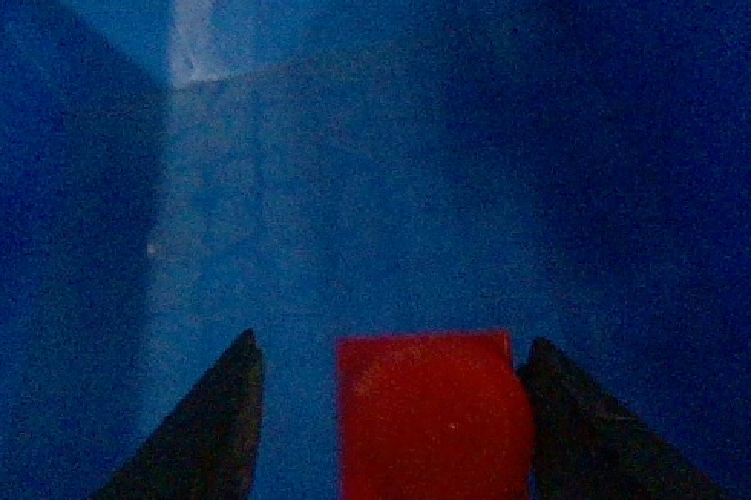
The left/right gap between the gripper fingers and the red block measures 0.5 cm to the right.
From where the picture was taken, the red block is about 8.5 cm away.
